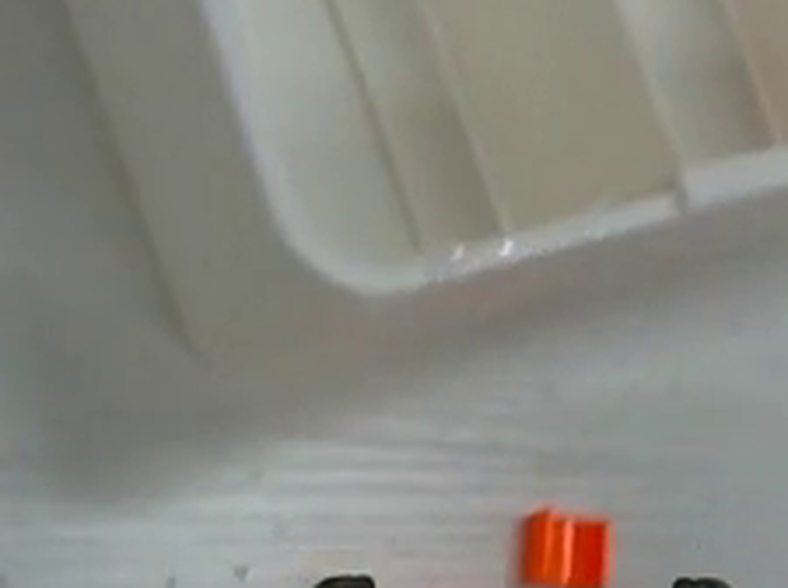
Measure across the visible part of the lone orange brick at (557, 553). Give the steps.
Real size ≈ 2.1 cm
Edge pixels: (516, 553), (611, 553)
Apparent size = 611 - 516 = 95 px
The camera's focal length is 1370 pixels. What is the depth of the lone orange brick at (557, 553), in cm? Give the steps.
Depth = focal length · real size / apparent size = 1370 · 2.1 / 95 = 30.3 cm
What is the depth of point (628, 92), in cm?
25.7
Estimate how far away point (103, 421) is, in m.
0.259
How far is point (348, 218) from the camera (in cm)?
29.1
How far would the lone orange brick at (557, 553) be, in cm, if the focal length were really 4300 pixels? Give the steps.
Depth = focal length · real size / apparent size = 4300 · 2.1 / 95 = 95.1 cm
